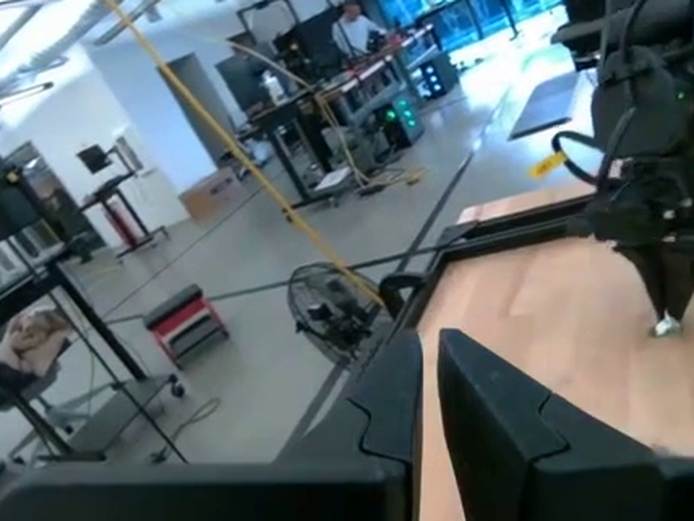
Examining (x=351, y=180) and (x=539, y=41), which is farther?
(x=539, y=41)

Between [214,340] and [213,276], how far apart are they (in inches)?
45.91

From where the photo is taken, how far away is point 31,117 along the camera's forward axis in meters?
5.764

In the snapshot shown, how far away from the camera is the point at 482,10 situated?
5044 millimetres

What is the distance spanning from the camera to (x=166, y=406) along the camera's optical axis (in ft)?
9.307

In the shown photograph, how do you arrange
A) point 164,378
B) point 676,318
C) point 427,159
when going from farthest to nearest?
point 427,159
point 164,378
point 676,318

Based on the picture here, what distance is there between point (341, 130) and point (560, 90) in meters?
1.884

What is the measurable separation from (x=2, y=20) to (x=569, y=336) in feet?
21.648

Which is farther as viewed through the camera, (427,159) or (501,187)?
(427,159)

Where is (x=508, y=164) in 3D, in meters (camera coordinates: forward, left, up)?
(3.438, -1.079, 0.639)

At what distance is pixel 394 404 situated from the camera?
0.235ft

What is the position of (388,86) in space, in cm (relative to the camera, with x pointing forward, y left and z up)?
(506.1, -40.7, 168.6)

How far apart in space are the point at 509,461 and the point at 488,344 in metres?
0.517

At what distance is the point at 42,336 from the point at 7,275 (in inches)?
23.11

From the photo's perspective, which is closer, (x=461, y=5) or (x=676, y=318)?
(x=676, y=318)

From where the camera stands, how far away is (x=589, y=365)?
46.3cm

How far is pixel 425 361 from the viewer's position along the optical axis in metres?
0.593

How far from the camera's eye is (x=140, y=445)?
8.544 ft

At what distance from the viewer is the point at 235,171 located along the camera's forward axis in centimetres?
659.7

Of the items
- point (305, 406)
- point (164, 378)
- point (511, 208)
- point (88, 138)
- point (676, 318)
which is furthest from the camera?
point (88, 138)

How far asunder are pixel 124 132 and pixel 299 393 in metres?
4.908

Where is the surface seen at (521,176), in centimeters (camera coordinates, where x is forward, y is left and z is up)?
(317.2, -107.6, 52.0)

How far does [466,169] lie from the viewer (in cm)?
374.7
